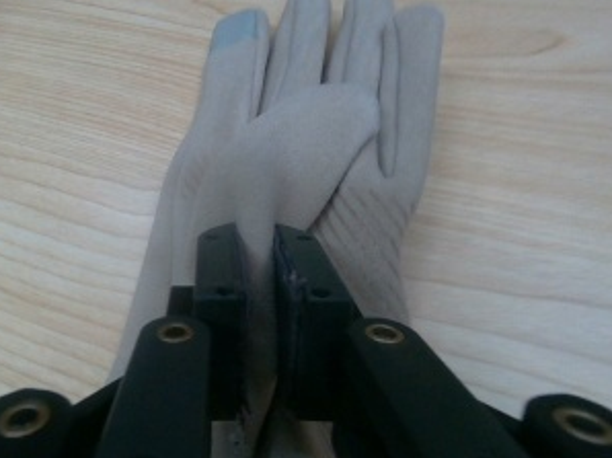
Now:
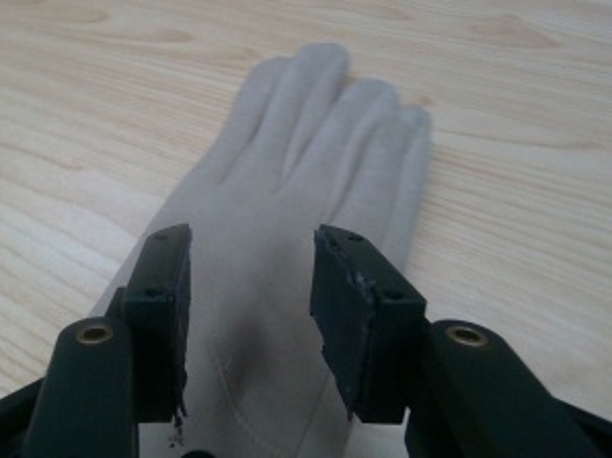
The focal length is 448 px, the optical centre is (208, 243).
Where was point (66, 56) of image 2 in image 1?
[549, 116]
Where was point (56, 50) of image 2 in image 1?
[521, 107]
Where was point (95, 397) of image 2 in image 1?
on the gripper
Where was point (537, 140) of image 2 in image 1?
out of view
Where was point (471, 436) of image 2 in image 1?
on the gripper
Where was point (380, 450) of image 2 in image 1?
out of view
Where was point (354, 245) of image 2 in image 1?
on the gripper
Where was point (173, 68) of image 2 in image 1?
out of view
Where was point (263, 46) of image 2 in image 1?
out of view
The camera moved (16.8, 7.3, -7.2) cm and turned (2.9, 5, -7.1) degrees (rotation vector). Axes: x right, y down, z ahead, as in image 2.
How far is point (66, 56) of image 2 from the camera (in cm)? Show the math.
Match in image 1: (549, 116)
Lens distortion: small
Without the rotation = (549, 116) rotated by (-2.9, -5, 7.1) degrees = (499, 184)
Shift in x = 499 - 66 = 433 px
Pixels from centre = 499 - 208 = 291 px
Depth = (focal length * move right - pixels from centre * move ahead) / shift = (448 * 16.8 - 291 * (-7.2)) / 433 = (7526.4 - (-2095.2)) / 433 = 9621.6 / 433 = 22.2 cm
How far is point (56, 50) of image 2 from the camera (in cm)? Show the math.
Match in image 1: (521, 107)
Lens distortion: small
Without the rotation = (521, 107) rotated by (-2.9, -5, 7.1) degrees = (475, 173)
Shift in x = 475 - 56 = 419 px
Pixels from centre = 475 - 208 = 267 px
Depth = (focal length * move right - pixels from centre * move ahead) / shift = (448 * 16.8 - 267 * (-7.2)) / 419 = (7526.4 - (-1922.4)) / 419 = 9448.8 / 419 = 22.6 cm
